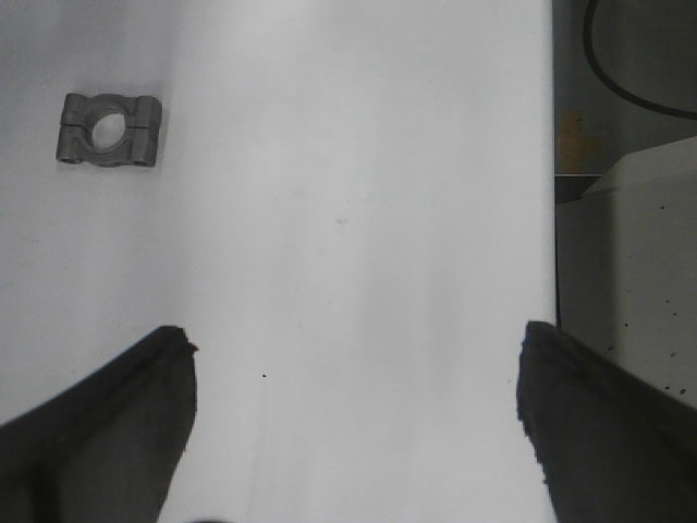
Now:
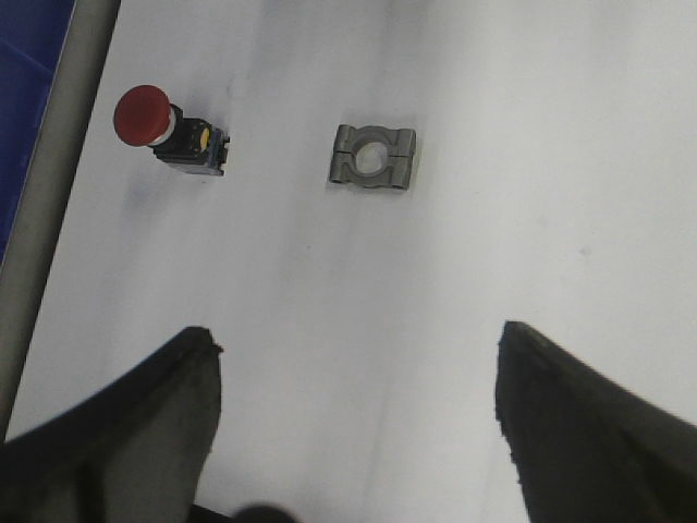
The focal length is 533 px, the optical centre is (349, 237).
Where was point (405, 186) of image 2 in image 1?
[151, 163]
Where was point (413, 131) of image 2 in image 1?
[154, 99]
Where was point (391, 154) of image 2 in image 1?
[129, 125]
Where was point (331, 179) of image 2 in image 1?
[59, 158]
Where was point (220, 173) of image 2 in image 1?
out of view
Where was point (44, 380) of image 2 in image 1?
out of view
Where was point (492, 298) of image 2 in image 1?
[252, 279]
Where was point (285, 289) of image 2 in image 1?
[8, 295]
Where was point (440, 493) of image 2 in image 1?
[202, 506]
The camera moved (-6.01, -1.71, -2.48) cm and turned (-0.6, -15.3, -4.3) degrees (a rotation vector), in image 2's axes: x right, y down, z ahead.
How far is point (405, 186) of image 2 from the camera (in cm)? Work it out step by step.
Same point in image 1: (151, 163)
Lens distortion: small
Without the rotation = (151, 163) rotated by (0.6, 15.3, 4.3) degrees = (307, 153)
Disparity in x = 307 - 405 = -98 px
Pixels from centre = 307 - 349 = -42 px
Depth = (focal length * move right - pixels from centre * move ahead) / disparity = (533 * (-6.01) - (-42) * (-2.48)) / (-98) = (-3203.33 - 104.16) / (-98) = -3307.49 / (-98) = 33.7 cm
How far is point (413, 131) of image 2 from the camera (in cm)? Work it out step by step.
Same point in image 1: (154, 99)
Lens distortion: small
Without the rotation = (154, 99) rotated by (0.6, 15.3, 4.3) degrees = (314, 93)
Disparity in x = 314 - 413 = -99 px
Pixels from centre = 314 - 349 = -35 px
Depth = (focal length * move right - pixels from centre * move ahead) / disparity = (533 * (-6.01) - (-35) * (-2.48)) / (-99) = (-3203.33 - 86.8) / (-99) = -3290.13 / (-99) = 33.2 cm
